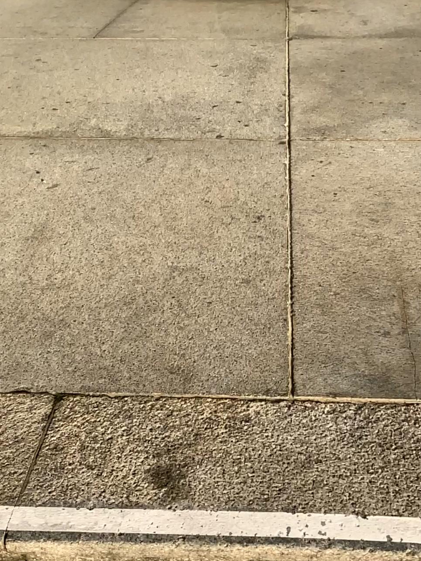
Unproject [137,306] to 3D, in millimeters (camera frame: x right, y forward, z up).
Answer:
(-176, 1677, -63)

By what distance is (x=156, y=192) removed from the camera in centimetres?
221

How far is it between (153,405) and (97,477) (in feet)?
0.65

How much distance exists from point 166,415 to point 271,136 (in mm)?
1470

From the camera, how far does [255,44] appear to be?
3.71 metres

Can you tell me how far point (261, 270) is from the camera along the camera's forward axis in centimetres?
179

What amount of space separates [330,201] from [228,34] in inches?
86.0

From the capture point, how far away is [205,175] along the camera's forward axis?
2.30 metres

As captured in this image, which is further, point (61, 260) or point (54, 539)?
point (61, 260)

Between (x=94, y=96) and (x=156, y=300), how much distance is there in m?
1.61

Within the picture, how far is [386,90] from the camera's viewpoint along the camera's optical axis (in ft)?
9.70

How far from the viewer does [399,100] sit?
9.35 feet

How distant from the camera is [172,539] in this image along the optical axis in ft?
3.71

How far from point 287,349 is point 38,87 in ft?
7.11

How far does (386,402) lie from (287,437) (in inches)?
8.7

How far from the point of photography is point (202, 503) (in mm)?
1184

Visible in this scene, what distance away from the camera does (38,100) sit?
301 centimetres

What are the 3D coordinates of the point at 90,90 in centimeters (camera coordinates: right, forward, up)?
(-52, 311, 83)

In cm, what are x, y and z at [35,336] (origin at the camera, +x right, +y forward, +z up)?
(-40, 159, -13)

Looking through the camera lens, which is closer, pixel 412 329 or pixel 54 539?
pixel 54 539

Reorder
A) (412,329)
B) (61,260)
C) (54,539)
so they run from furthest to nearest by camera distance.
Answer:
(61,260) > (412,329) > (54,539)

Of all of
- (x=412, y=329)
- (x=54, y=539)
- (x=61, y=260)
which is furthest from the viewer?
(x=61, y=260)
